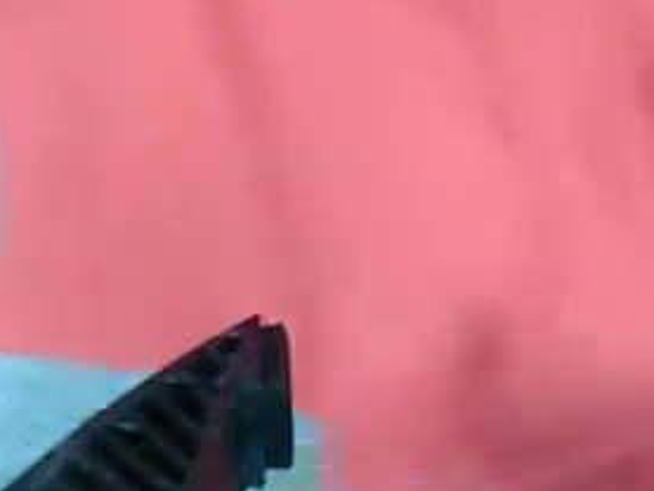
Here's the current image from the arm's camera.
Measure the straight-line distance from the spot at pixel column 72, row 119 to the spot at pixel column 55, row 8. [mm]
Around 19 millimetres.
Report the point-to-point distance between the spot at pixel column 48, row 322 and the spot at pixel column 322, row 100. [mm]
Around 72 millimetres.
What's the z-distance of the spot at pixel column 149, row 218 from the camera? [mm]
Around 185 millimetres.
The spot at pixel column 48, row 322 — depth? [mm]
Around 200 millimetres.
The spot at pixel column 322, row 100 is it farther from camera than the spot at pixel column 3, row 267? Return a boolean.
False
